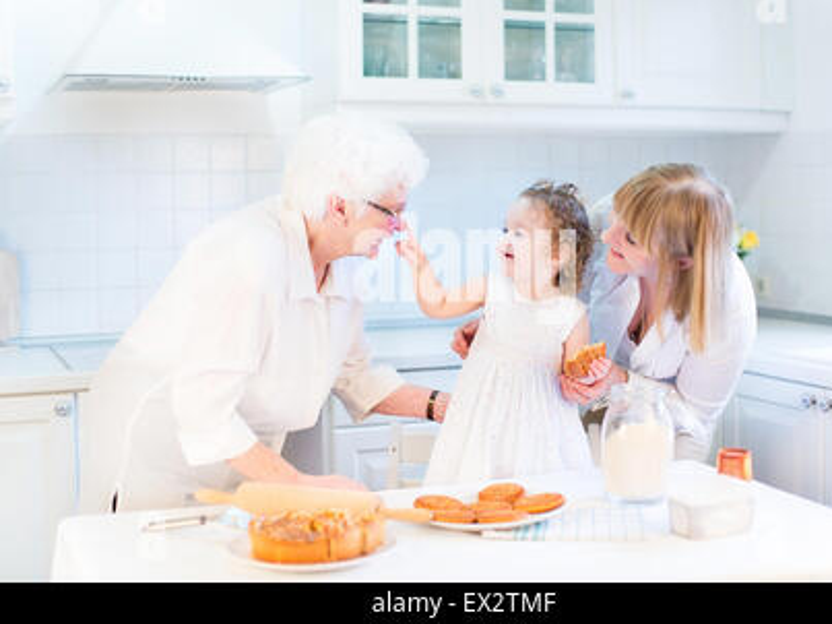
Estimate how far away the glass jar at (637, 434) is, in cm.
159.1
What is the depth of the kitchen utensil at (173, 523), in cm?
153.1
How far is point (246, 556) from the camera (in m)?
1.359
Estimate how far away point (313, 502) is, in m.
1.464
